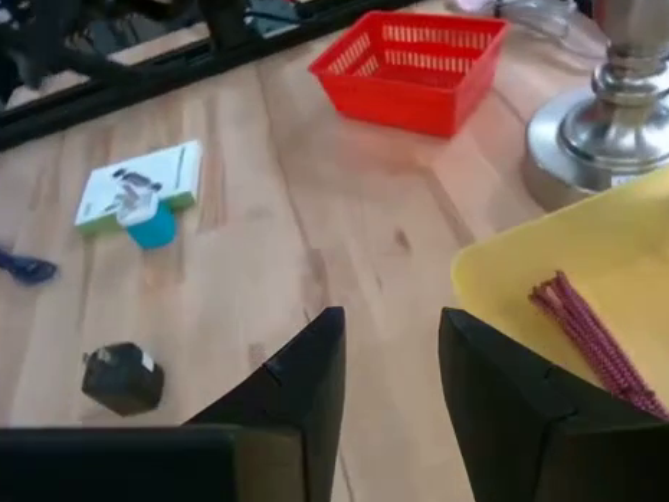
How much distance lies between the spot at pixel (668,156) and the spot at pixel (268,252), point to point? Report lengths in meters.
0.287m
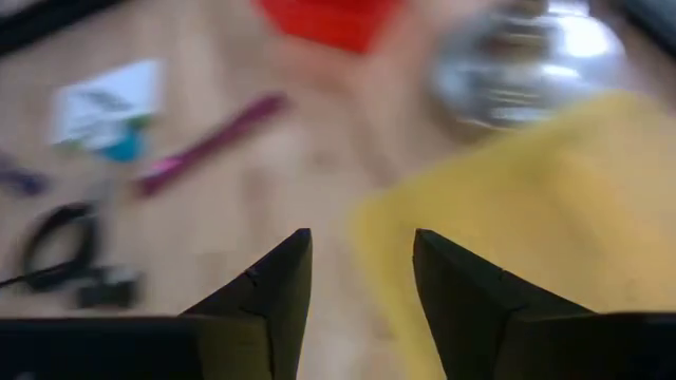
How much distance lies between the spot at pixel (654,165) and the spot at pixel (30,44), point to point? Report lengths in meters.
0.742m
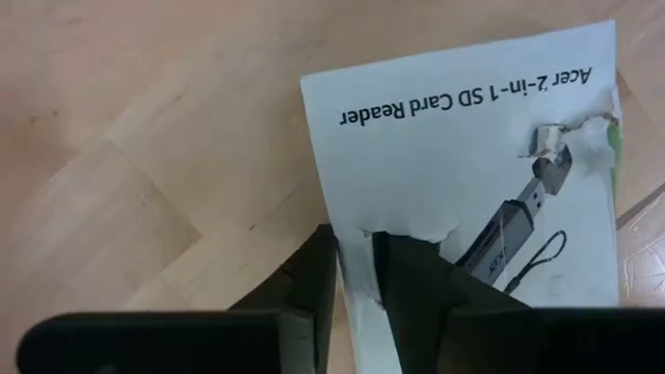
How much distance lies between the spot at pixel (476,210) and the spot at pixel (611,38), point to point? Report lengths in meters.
0.057m
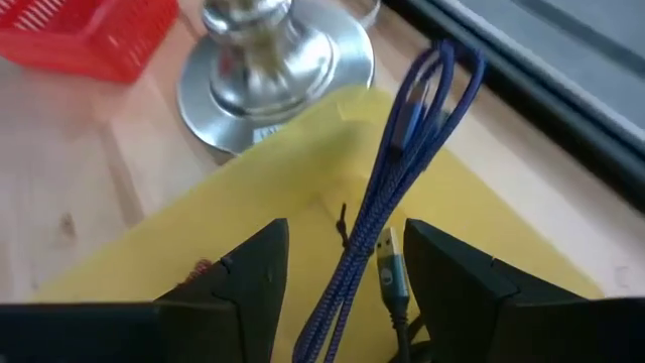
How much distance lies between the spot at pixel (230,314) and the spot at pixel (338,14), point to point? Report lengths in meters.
0.207m
